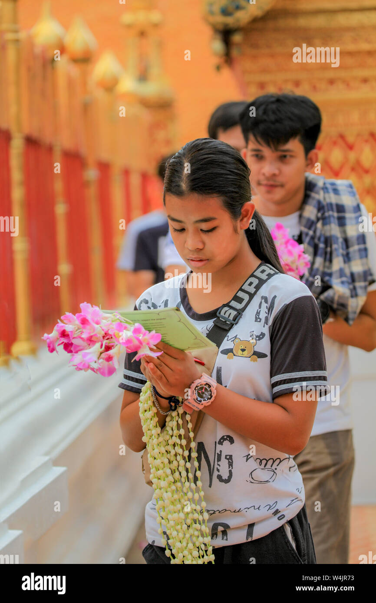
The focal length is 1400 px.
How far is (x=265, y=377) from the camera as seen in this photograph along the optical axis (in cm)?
282

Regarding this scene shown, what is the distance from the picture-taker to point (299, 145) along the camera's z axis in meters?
4.19

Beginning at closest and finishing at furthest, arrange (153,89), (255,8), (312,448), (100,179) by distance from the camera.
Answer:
(312,448), (255,8), (100,179), (153,89)

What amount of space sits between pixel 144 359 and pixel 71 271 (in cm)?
689

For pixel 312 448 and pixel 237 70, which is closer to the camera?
pixel 312 448

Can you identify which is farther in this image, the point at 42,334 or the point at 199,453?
the point at 42,334

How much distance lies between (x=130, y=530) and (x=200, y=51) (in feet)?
43.3

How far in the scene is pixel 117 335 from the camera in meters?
2.48

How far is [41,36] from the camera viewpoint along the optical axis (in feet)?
28.3

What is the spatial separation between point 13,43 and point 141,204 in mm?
9622

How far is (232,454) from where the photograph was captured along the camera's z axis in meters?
2.84

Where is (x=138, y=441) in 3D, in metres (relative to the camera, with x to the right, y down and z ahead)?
(-0.11, 0.30, 3.04)

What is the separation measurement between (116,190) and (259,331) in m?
10.7

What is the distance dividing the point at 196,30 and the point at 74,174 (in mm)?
10608

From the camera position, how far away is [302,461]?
459cm

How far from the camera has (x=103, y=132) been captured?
39.9 feet

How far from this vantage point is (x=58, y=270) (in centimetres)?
841

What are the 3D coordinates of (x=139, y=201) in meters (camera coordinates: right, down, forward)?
(-0.55, -1.14, 15.98)

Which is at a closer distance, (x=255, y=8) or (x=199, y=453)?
(x=199, y=453)

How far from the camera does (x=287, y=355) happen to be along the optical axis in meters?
2.76

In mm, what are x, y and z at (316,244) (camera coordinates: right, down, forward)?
(395, -176, 4309)

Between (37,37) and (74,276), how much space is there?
5.80ft

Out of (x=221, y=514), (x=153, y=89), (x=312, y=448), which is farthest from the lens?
(x=153, y=89)
